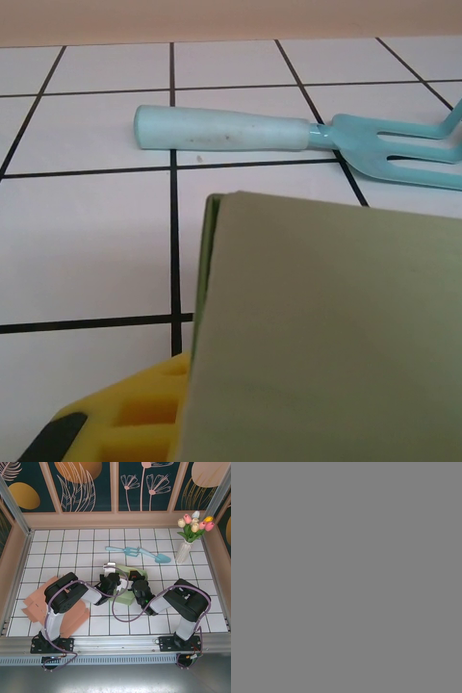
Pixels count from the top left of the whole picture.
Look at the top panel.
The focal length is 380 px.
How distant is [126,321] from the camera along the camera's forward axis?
0.490 ft

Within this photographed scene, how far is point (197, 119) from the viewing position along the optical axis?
0.716 ft

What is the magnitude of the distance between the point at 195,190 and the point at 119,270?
0.210 feet

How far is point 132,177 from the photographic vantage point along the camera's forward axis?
8.37 inches

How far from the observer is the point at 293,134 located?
0.724ft

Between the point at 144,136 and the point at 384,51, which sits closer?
the point at 144,136

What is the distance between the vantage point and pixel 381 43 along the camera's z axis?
368mm

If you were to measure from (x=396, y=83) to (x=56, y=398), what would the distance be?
315mm

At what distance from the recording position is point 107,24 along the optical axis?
1.202ft

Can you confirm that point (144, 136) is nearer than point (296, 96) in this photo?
Yes

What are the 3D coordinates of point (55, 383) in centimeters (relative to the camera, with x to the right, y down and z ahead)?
(-6.2, 5.4, 13.0)

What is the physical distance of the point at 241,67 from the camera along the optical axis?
32.0 centimetres

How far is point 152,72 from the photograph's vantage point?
12.20 inches

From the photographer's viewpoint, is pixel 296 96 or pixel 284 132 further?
pixel 296 96

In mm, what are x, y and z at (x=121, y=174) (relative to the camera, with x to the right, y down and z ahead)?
(-63, -32, 214)

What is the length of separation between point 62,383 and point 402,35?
433 mm

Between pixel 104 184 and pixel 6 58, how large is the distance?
0.22 metres
